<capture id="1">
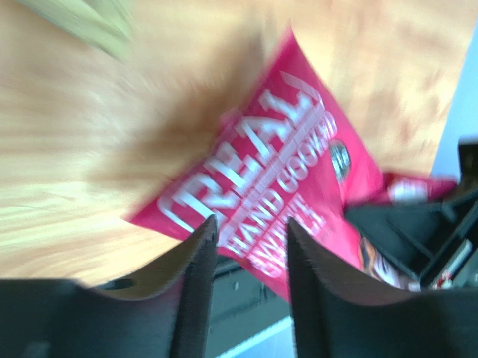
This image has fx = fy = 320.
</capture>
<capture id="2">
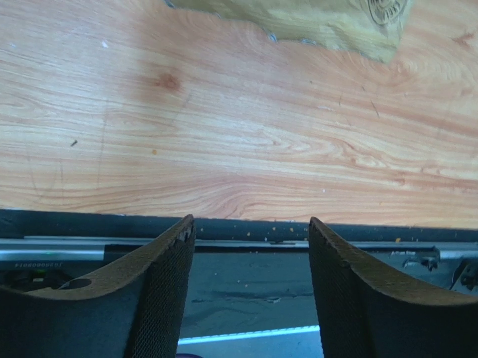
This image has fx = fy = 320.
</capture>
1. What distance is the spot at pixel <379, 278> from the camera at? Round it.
8 centimetres
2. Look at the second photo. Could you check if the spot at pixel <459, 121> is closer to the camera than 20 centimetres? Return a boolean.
false
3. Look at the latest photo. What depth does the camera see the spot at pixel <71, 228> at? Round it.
29 centimetres
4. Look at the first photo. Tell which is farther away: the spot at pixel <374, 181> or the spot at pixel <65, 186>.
the spot at pixel <374, 181>
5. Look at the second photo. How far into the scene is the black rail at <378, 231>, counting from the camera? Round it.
37 centimetres
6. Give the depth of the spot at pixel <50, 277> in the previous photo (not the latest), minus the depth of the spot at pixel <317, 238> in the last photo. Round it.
12 centimetres
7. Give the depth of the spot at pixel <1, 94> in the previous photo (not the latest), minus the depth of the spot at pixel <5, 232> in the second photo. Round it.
-8 centimetres
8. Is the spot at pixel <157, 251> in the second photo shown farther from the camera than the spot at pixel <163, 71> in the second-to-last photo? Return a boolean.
false
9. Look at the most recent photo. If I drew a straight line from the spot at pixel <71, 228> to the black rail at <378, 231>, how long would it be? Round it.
32 centimetres
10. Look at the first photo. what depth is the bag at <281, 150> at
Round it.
24 centimetres
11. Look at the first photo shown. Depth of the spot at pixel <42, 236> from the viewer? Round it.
23 centimetres
